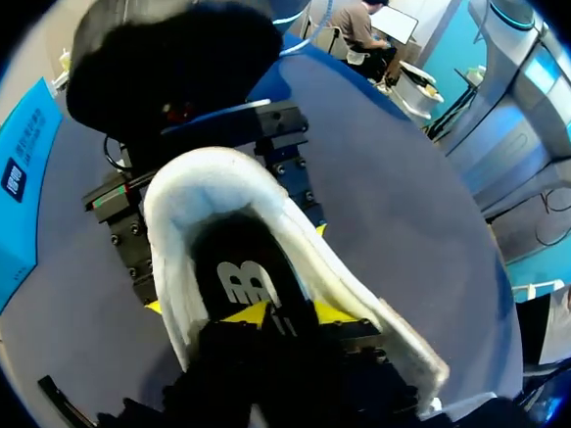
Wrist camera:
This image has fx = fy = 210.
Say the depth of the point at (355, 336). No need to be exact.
Its depth is about 0.07 meters.
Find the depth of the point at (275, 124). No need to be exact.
Looks like 0.10 meters.
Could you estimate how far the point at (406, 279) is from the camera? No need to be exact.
It's 0.18 meters away.
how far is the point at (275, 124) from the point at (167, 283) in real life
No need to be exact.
That's roughly 0.09 meters.
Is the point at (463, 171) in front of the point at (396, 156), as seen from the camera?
no
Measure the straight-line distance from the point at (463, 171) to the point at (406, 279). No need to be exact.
My estimate is 0.55 meters.
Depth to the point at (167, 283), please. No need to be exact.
I'd estimate 0.07 meters.
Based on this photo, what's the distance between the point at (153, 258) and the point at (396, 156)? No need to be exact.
Just about 0.29 meters.
